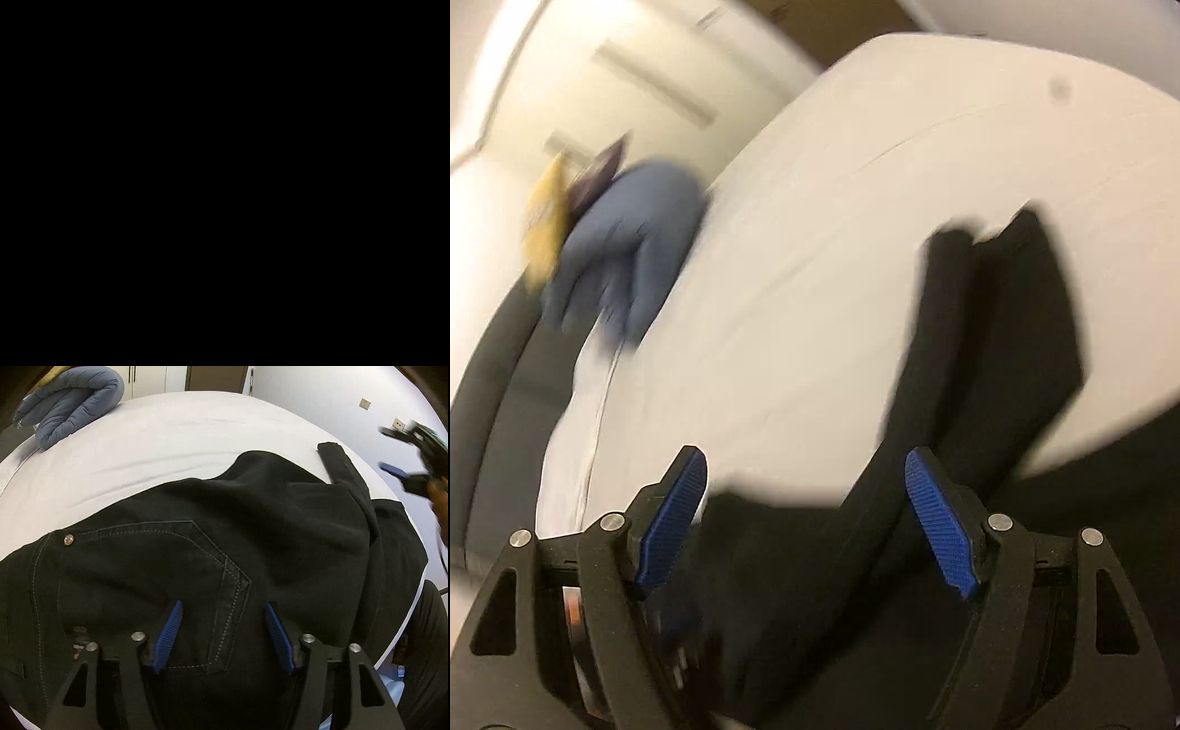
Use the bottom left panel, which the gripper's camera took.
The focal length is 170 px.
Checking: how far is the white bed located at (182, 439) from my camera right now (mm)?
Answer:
290 millimeters or so.
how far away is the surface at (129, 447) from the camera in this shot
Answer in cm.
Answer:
Roughly 26.5 centimeters.
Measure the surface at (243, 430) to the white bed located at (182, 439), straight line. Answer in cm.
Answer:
About 16.5 centimeters, straight-line.
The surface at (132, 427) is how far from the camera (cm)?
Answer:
It's about 33.0 centimeters away.
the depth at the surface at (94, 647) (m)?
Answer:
It's about 0.063 meters away.
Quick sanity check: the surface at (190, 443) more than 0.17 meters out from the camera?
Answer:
Yes.
